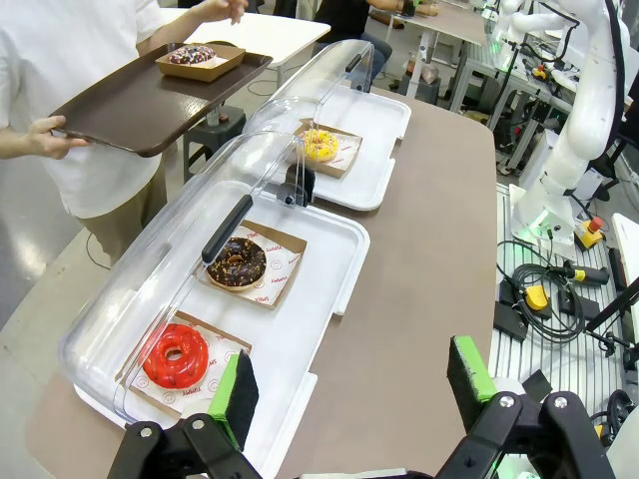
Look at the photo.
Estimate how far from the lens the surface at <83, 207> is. 0.694 m, roughly.
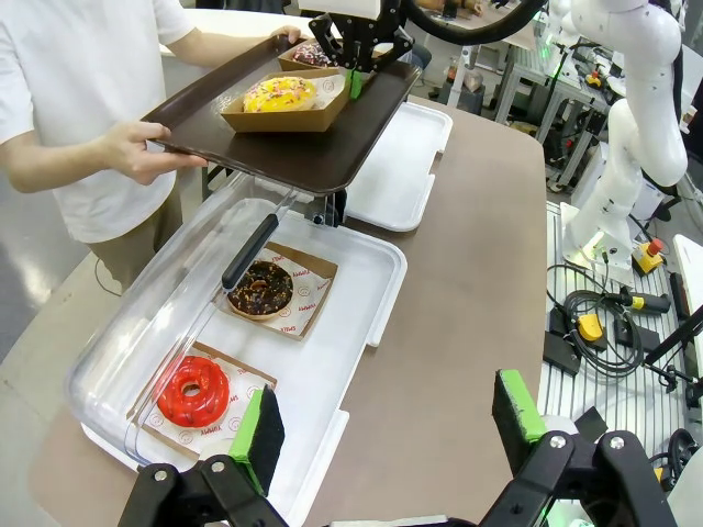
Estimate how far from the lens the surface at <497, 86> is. 2.553 m, roughly.
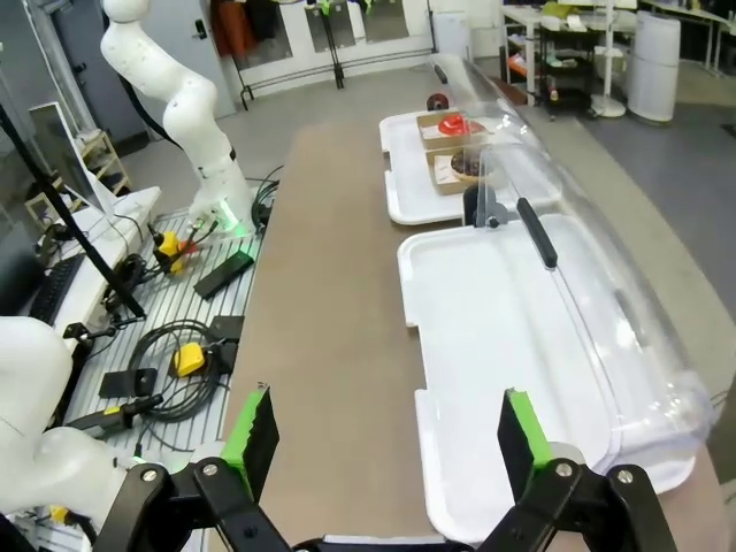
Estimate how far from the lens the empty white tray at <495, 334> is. 0.529 m, roughly.
